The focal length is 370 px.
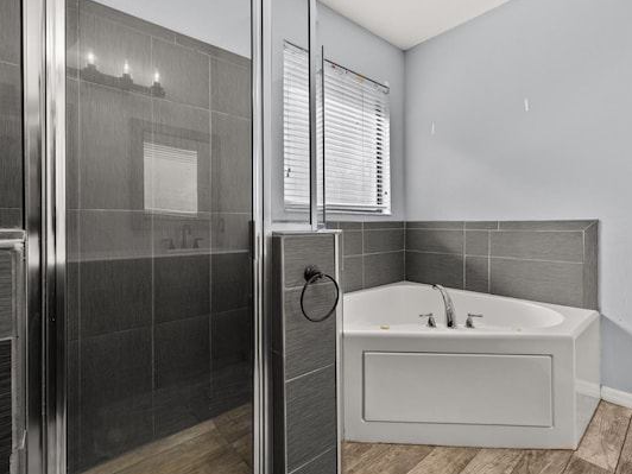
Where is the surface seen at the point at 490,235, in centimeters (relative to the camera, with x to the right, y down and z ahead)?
(128, -1, 266)

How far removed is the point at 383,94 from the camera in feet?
9.92

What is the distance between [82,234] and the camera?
35.6 inches

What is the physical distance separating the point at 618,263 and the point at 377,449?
1765 millimetres

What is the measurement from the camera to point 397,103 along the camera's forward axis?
124 inches

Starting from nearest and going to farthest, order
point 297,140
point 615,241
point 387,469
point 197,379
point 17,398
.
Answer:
point 17,398 → point 197,379 → point 297,140 → point 387,469 → point 615,241

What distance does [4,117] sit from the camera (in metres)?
0.80

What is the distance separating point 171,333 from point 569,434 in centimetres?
185

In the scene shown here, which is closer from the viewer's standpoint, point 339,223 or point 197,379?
point 197,379

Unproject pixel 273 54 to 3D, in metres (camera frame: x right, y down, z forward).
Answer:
(-0.14, -0.61, 1.24)

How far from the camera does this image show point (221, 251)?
1.15 meters

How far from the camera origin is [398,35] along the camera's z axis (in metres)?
2.96

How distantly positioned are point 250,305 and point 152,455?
0.47 m

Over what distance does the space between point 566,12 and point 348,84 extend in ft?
4.82

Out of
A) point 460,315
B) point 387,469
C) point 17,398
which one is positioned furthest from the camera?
point 460,315

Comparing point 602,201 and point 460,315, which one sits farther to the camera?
point 460,315

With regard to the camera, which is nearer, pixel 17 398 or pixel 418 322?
pixel 17 398

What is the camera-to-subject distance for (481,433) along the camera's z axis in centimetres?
176

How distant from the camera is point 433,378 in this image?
5.86ft

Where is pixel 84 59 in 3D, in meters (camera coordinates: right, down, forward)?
(-0.53, -0.41, 0.88)

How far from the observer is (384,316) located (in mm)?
2837

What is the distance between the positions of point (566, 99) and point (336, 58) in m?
1.57

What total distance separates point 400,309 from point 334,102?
1.67m
